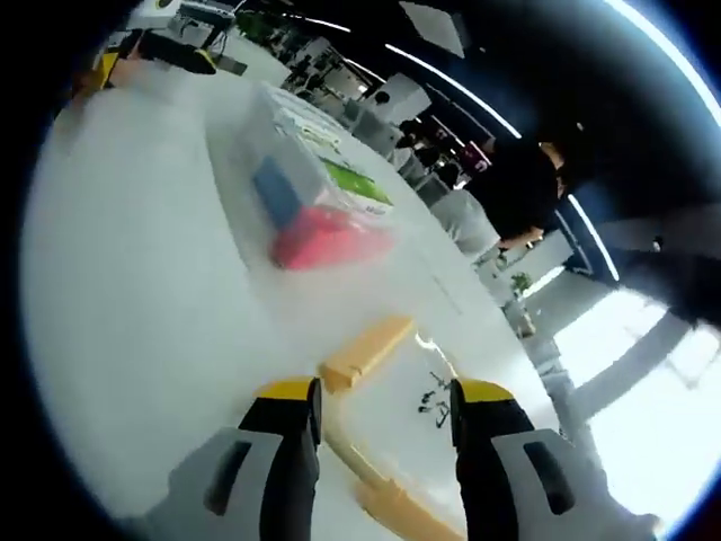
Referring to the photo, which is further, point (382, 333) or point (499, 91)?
point (499, 91)

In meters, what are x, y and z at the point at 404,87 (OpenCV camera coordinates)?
(0.379, -3.737, 3.677)

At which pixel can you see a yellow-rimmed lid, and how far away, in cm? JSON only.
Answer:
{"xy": [366, 356], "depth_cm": 15.5}

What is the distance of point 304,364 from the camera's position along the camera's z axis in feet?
0.435

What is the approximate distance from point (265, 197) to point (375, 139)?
1.803 metres

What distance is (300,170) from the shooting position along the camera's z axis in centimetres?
16.6

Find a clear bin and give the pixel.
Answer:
(295, 169)

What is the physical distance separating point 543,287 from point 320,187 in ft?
17.698

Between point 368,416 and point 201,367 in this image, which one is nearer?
point 201,367

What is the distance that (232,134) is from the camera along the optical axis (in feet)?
0.683

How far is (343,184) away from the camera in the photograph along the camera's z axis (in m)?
0.182

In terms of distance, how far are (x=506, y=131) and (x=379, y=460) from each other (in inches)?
179.43

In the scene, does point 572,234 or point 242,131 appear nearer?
point 242,131

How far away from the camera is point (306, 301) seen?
0.548 feet

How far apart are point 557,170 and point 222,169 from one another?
1.591 metres

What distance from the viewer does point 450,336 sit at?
13.08 inches

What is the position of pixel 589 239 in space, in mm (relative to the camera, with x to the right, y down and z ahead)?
(3770, -645, 3180)

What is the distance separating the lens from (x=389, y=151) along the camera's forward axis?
166.5 centimetres

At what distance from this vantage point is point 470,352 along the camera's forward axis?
0.360 m
